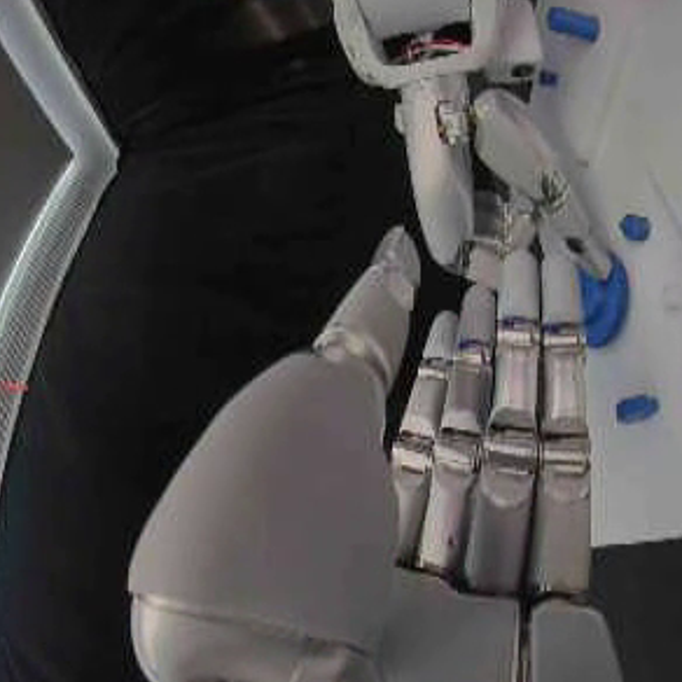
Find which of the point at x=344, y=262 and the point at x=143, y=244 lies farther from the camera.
point at x=143, y=244
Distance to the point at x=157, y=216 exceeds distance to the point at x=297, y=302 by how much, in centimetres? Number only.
24.9
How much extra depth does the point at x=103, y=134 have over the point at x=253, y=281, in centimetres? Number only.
26.3
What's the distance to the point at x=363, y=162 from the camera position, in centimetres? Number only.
98.2
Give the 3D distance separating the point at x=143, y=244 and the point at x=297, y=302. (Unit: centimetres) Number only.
68.1
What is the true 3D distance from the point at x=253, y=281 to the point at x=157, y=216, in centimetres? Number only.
55.4
